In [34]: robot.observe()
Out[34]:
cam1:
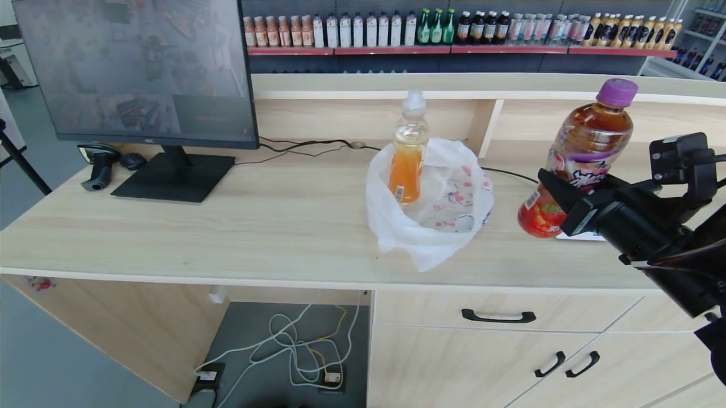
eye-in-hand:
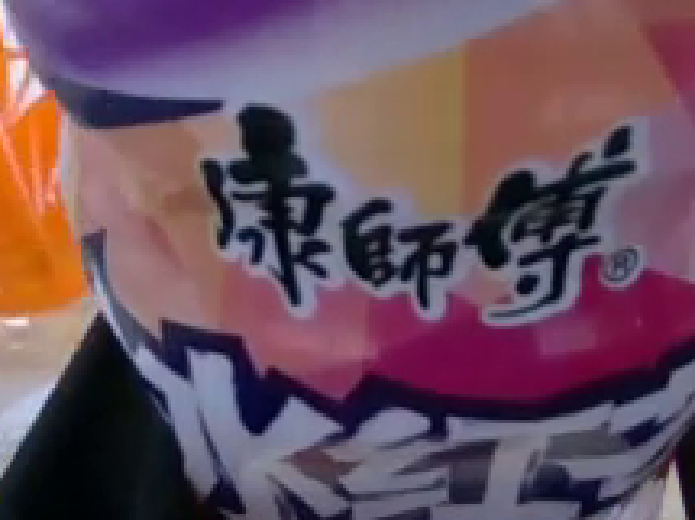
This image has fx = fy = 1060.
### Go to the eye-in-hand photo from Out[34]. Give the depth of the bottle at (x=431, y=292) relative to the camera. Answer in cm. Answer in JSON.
{"answer_cm": 6.7}

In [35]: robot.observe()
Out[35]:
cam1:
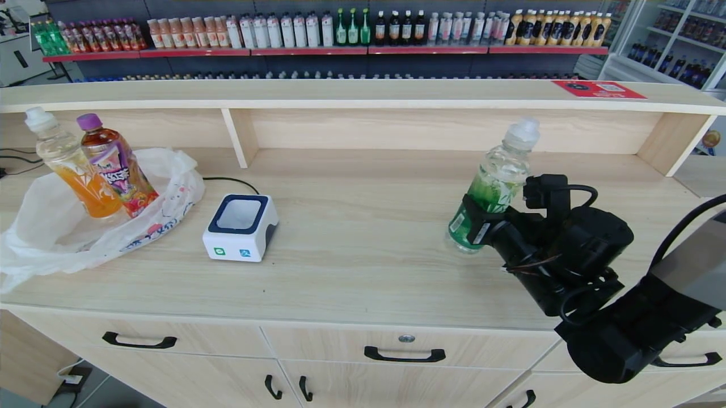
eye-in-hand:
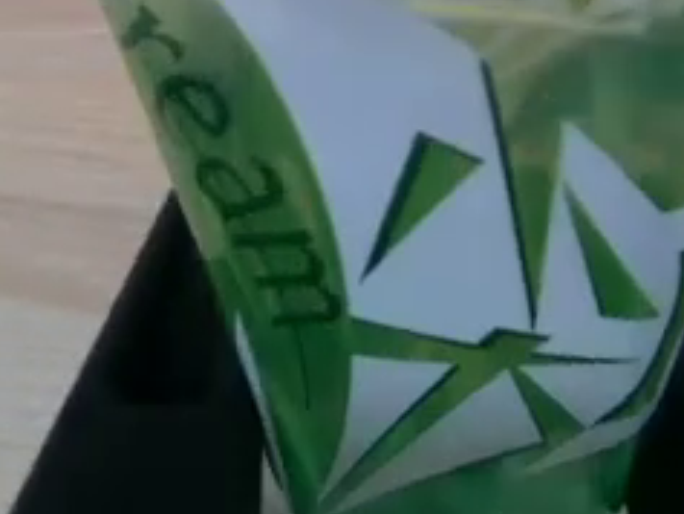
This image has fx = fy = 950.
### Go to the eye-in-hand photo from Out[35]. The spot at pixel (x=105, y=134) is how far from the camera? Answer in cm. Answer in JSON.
{"answer_cm": 28.9}

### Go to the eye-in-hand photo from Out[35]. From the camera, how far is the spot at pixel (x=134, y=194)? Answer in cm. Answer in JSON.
{"answer_cm": 26.8}

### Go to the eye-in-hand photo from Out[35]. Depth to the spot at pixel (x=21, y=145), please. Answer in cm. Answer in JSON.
{"answer_cm": 29.4}

